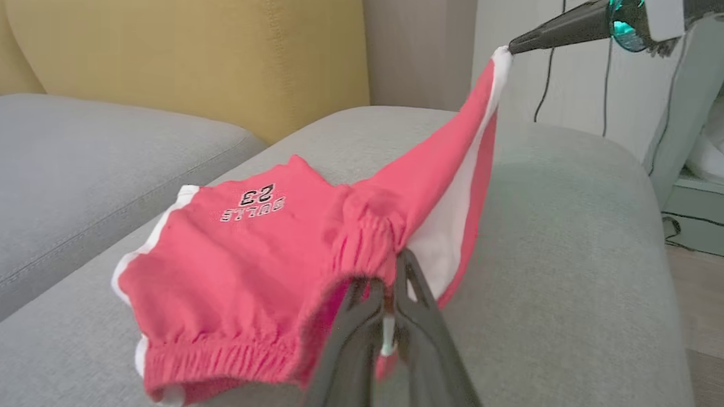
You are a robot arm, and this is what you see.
[request] Which is at less depth: the surface at (612, 340) or the surface at (23, 53)? Reply in plain English.
[reply] It looks like the surface at (612, 340) is nearer.
[request] I need to know: is the surface at (206, 323) nearer the camera than the surface at (37, 323) is? True or false?
[reply] True.
[request] What is the depth value of the surface at (715, 215)? No need to be exact. Reply in plain English.
[reply] Somewhere near 663 mm.
[request] What's the depth to the surface at (243, 86)? No need to be exact. Reply in plain English.
[reply] It's 689 mm away.
[request] I want to know how far the surface at (612, 340) is from the surface at (206, 323). No need to be exact. Reply in plain English.
[reply] That's roughly 260 mm.
[request] How far into the scene is the surface at (74, 231), counting from the camera? No need to be exact. Reply in plain English.
[reply] The camera is 444 mm from the surface at (74, 231).
[request] Straight-line distance, the surface at (23, 53) to the surface at (715, 215)? No need to be exact. Reply in plain English.
[reply] I get 1994 mm.
[request] Give an estimate of the distance between the surface at (37, 323) and the surface at (243, 86). No need to be exact. Reply in plain English.
[reply] Straight line: 534 mm.
